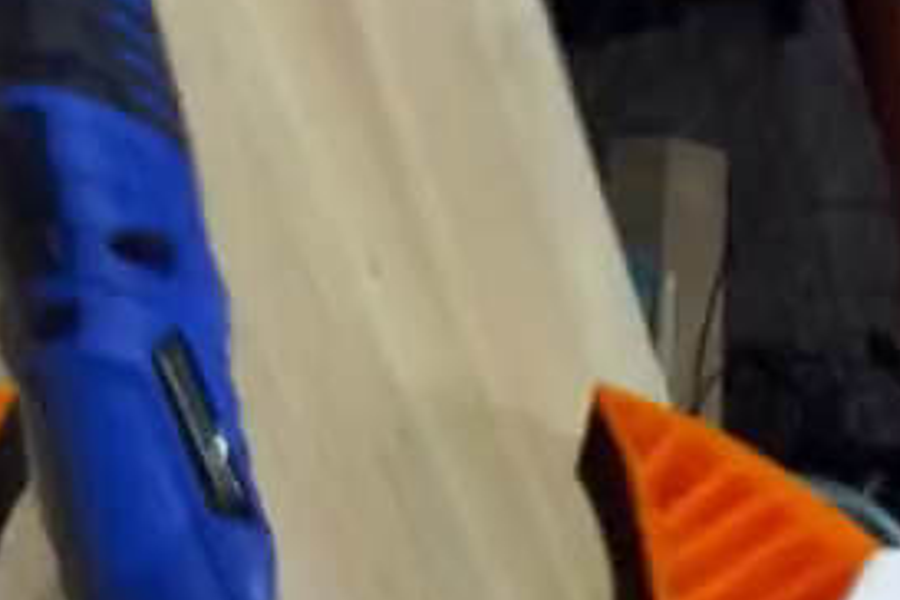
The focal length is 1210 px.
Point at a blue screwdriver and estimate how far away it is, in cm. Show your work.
Position in the image: (70, 87)
Opposite edges: (14, 324), (221, 285)
Size in the image = sqrt((221 - 14)^2 + (324 - 285)^2) = 211 px
Actual size: about 3.2 cm
Depth = focal length * actual size / size in the image = 1210 * 3.2 / 211 = 18.4 cm
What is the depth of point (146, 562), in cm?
18.0
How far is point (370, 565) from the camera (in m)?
0.273
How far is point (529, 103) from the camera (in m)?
0.286
